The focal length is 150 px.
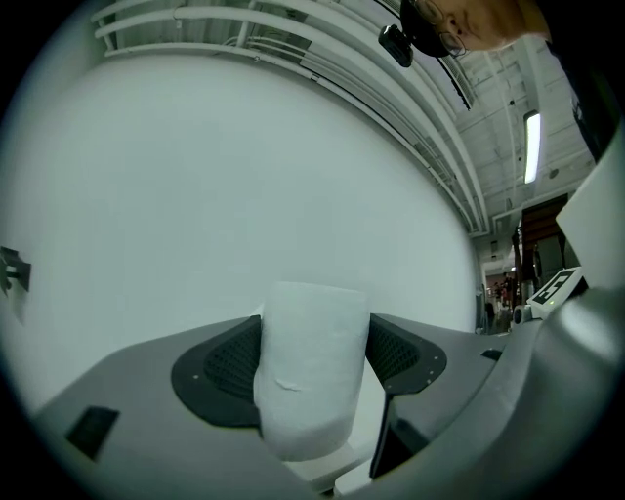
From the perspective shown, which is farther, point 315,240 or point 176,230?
point 315,240

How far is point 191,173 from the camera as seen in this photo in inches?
12.36

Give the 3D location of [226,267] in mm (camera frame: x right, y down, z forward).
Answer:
(-209, 45, 322)

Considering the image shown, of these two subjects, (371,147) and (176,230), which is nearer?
(176,230)

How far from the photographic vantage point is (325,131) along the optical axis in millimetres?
623

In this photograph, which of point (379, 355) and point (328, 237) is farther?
point (328, 237)

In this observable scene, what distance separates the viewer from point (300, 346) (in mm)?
64

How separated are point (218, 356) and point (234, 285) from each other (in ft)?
1.060

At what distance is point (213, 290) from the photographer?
29.7 cm

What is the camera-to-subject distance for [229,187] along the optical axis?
1.180 feet

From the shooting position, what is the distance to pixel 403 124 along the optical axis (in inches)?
37.69

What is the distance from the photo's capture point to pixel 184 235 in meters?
0.286

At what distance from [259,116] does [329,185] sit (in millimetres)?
412

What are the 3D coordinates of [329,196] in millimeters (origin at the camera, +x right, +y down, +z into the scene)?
(60, -192, 527)

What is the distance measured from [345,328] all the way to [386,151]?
125.5 cm

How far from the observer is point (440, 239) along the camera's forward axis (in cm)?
110.2

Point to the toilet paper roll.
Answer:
(309, 391)

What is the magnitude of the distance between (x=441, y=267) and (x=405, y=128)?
127.4 centimetres
